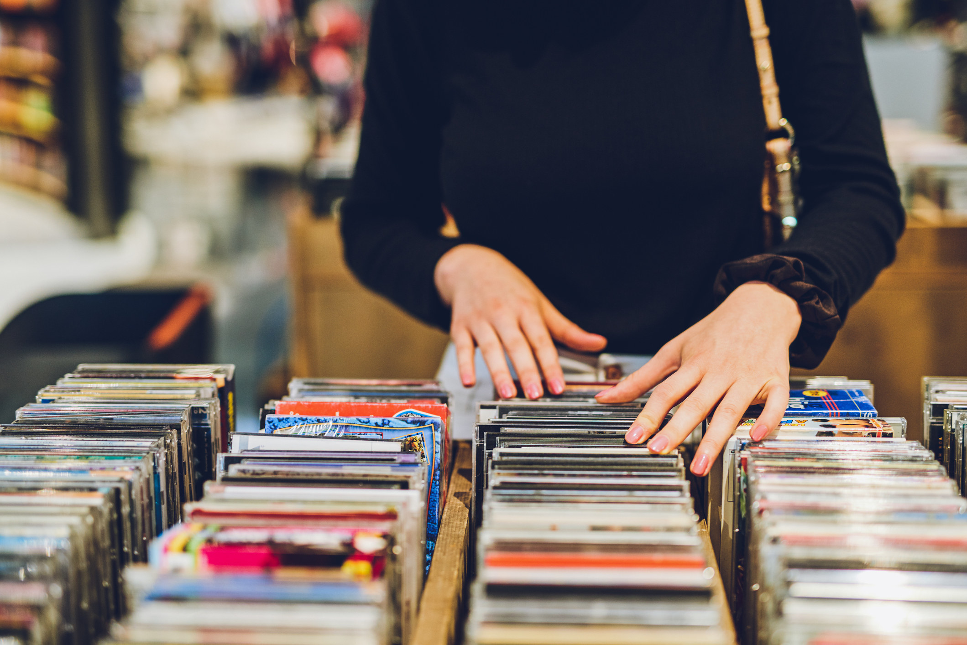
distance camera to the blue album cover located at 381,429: 88.7 cm.
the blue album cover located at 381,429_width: 14.3 cm.
